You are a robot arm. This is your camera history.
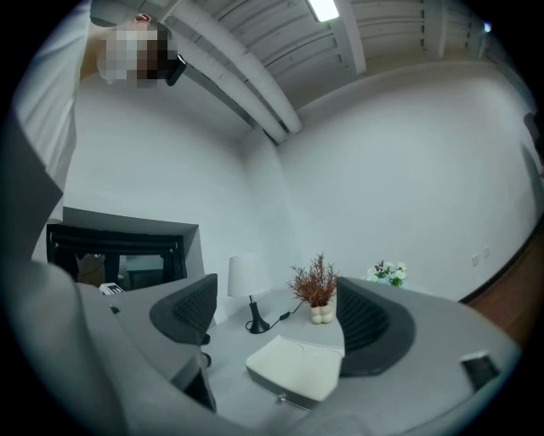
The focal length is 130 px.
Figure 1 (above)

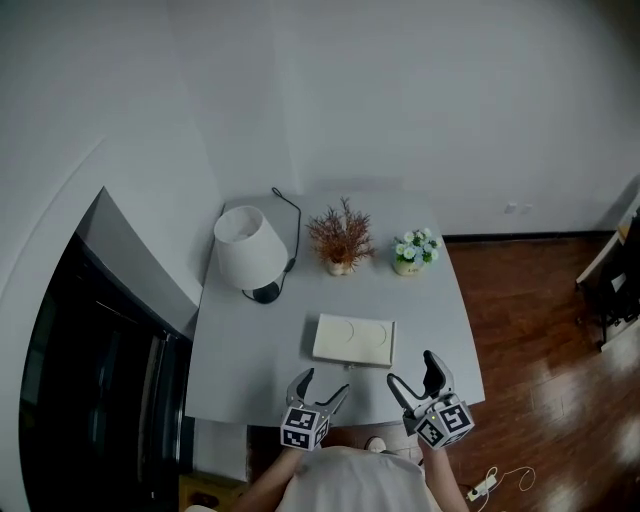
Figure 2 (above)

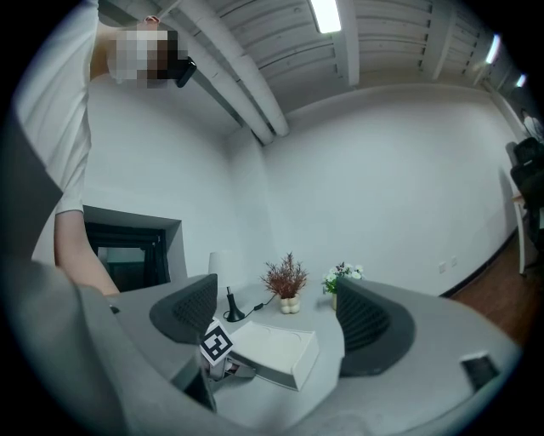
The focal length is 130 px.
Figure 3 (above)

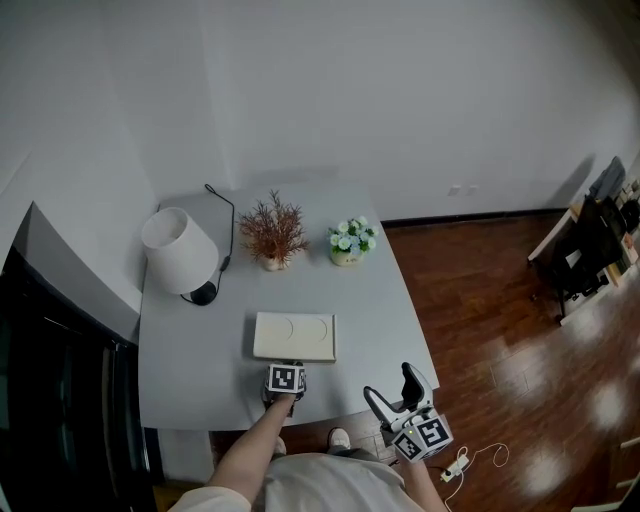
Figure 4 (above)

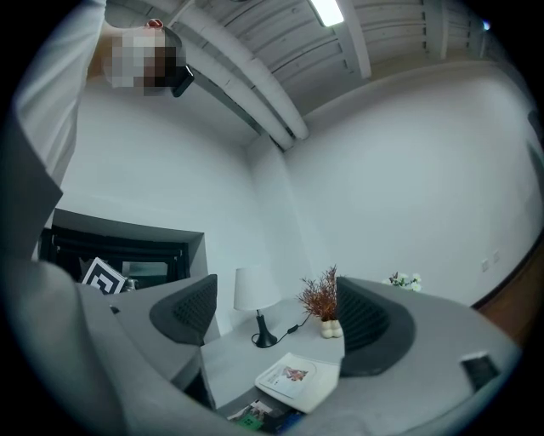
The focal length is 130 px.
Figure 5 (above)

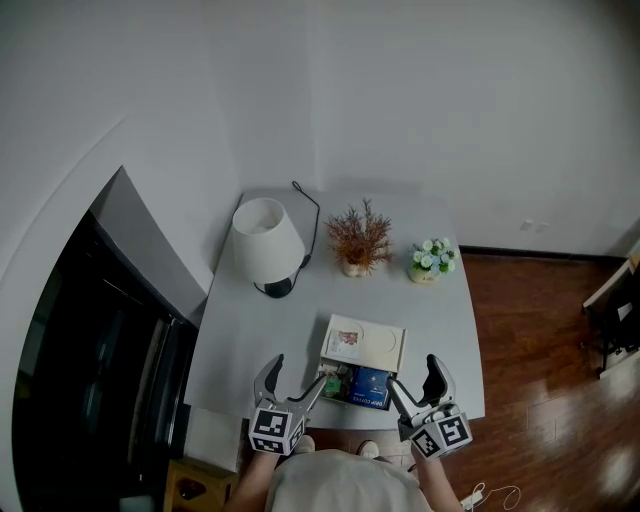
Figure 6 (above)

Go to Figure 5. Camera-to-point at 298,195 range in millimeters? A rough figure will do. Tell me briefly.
Approximately 1313 millimetres.

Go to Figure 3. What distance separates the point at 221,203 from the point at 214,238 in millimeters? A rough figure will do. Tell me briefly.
358 millimetres

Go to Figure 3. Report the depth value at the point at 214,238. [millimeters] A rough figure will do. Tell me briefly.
Roughly 954 millimetres from the viewpoint.

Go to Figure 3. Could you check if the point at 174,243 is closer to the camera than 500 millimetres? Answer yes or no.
no

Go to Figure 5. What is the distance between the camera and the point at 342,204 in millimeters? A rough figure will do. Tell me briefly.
About 1058 millimetres.

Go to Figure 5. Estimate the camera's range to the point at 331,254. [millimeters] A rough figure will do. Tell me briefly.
Roughly 1057 millimetres from the viewpoint.

